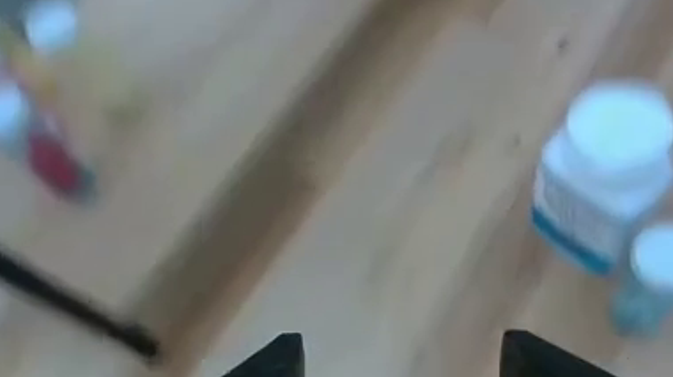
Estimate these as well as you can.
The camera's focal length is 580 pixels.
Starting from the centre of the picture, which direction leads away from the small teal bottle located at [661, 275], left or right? left
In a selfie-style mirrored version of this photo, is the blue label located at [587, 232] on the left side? yes
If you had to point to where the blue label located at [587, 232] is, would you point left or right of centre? right
